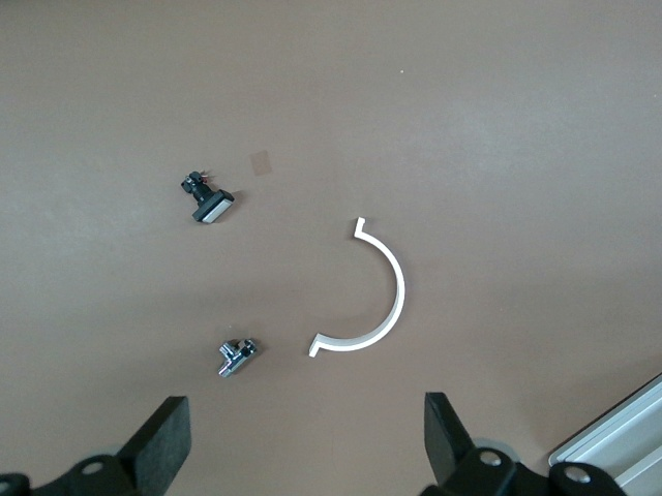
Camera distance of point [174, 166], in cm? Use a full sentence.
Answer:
Point [174, 166] sits 53.1 cm from the camera.
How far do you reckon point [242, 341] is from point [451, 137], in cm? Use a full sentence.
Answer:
The direct distance between point [242, 341] and point [451, 137] works out to 38.9 cm.
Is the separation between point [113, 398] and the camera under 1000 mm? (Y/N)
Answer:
Y
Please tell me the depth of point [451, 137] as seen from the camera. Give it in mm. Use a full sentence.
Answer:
Point [451, 137] sits 519 mm from the camera.
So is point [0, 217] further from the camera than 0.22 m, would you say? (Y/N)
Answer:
Y
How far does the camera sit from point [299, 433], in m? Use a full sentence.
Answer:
Looking through the camera, point [299, 433] is about 0.563 m away.
